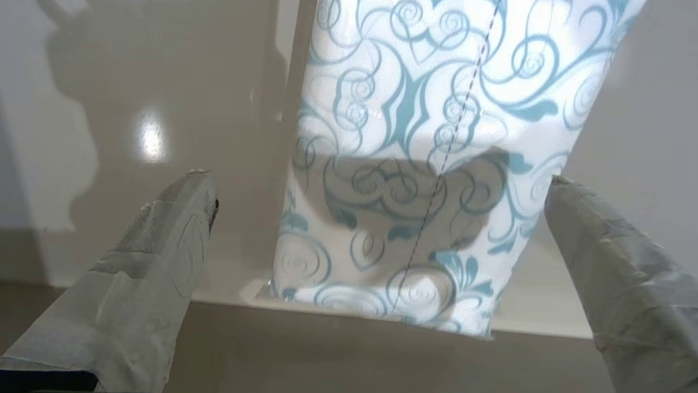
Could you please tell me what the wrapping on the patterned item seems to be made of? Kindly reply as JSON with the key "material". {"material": "plastic film"}
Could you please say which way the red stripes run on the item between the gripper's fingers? No red stripes; it has blue-green swirls
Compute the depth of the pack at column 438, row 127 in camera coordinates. approximately 14.7 cm
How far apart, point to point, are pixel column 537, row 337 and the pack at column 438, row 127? approximately 14.8 cm
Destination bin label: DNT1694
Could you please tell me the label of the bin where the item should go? DNT1694
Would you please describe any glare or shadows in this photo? Bright glare spot at left, with distinct shadows
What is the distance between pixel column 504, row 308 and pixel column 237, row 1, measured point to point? approximately 18.9 cm
